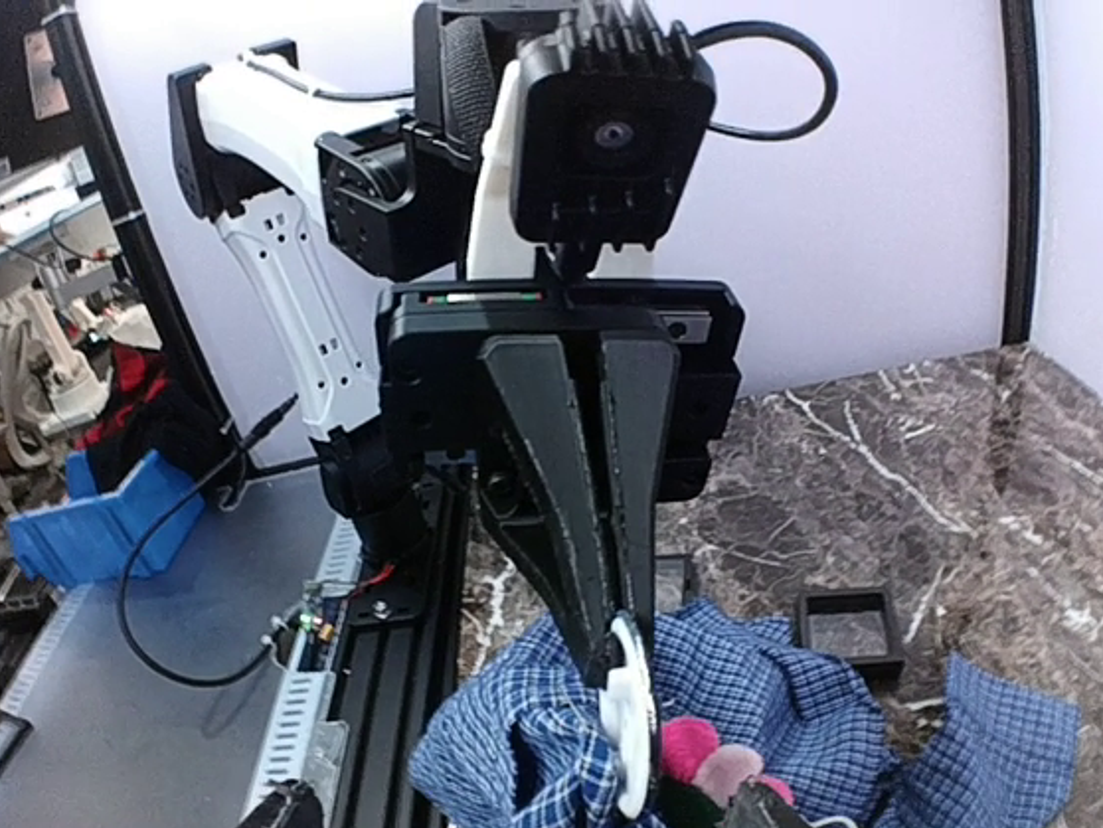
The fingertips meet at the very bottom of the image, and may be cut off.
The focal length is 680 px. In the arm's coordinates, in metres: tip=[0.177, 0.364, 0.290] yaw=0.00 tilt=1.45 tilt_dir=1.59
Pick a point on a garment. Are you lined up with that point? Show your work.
Garment: at (989, 781)
Spot straight below the gripper: below the picture
Offset right in the picture ≈ 0.213 m
Offset up in the picture ≈ 0.098 m
Picture right, in the arm's axes = (cos(yaw), sin(yaw)) = (cos(0.00), sin(0.00)) = (1.000, 0.000)
Picture up, in the arm's axes = (-sin(yaw), cos(yaw)) = (0.000, 1.000)
Move = offset right × picture right + offset up × picture up = 0.213 × (1.000, 0.000) + 0.098 × (0.000, 1.000) = (0.213, 0.098) m
Target = tip + move = (0.177, 0.364) + (0.213, 0.098) = (0.390, 0.462) m
Distance to move = √(0.213² + 0.098²) = 0.234 m
Lined up (within 0.02 m)? 0.234 ≥ 0.02, so no
